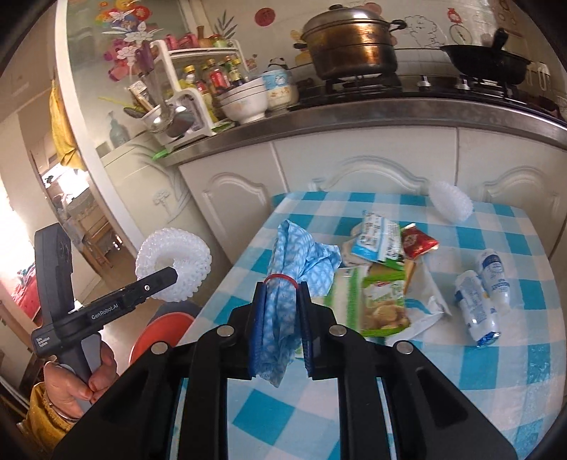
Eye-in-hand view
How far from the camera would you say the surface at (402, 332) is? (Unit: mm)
199
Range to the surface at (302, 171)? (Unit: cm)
50.4
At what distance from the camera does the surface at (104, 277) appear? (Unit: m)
1.848
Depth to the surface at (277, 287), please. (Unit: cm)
11.8
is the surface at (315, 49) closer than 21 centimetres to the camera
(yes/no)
no
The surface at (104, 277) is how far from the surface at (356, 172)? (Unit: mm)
2721
